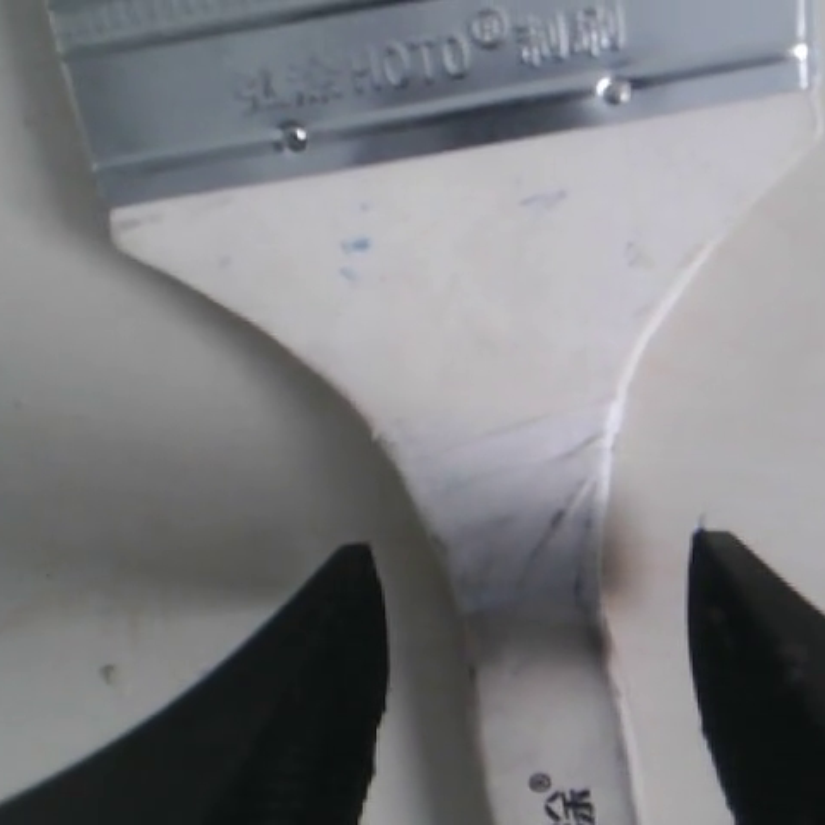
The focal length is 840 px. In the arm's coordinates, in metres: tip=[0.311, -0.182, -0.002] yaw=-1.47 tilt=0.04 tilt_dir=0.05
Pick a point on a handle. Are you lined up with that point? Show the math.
Handle: pixel (526, 690)
Spot straight below the gripper: (534, 590)
Offset right in the image ≈ -0.001 m
Offset up in the image ≈ -0.016 m
Image right, in the arm's axes = (cos(yaw), sin(yaw)) = (cos(-1.47), sin(-1.47)) = (0.101, -0.995)
Image up, in the arm's axes = (-sin(yaw), cos(yaw)) = (0.995, 0.101)
Move = offset right · image right + offset up · image up = -0.001 · (0.101, -0.995) + (-0.016) · (0.995, 0.101) = (-0.016, -0.001) m
New position = tip + move = (0.311, -0.182) + (-0.016, -0.001) = (0.295, -0.183) m
Distance to move = √((-0.016)² + (-0.001)²) = 0.016 m
Lined up (within 0.02 m)? 0.016 < 0.02, so yes
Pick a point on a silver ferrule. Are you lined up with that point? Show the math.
Silver ferrule: pixel (442, 78)
Spot straight below the gripper: (534, 590)
Offset right in the image ≈ -0.012 m
Offset up in the image ≈ 0.070 m
Image right, in the arm's axes = (cos(yaw), sin(yaw)) = (cos(-1.47), sin(-1.47)) = (0.101, -0.995)
Image up, in the arm's axes = (-sin(yaw), cos(yaw)) = (0.995, 0.101)
Move = offset right · image right + offset up · image up = -0.012 · (0.101, -0.995) + 0.070 · (0.995, 0.101) = (0.068, 0.019) m
New position = tip + move = (0.311, -0.182) + (0.068, 0.019) = (0.379, -0.163) m
Distance to move = √(0.068² + 0.019²) = 0.071 m
Lined up (within 0.02 m)? 0.071 ≥ 0.02, so no
